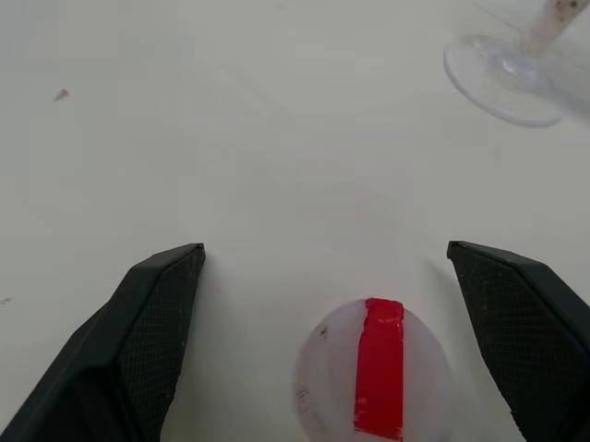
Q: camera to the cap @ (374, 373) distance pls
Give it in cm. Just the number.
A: 8.1
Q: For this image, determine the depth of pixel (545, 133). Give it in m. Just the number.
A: 0.184
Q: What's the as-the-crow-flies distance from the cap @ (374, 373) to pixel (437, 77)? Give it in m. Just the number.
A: 0.163
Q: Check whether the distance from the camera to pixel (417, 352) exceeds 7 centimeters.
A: yes
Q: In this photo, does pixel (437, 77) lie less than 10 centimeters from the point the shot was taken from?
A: no
